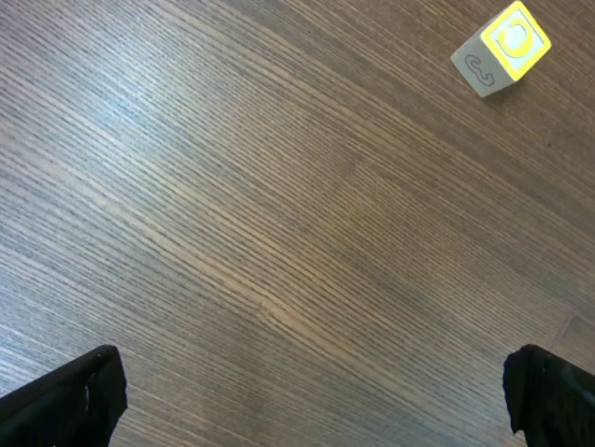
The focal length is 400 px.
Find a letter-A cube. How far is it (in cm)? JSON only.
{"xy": [510, 44], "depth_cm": 19.8}
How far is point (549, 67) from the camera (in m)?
0.238
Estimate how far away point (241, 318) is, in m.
0.208
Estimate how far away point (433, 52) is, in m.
0.224
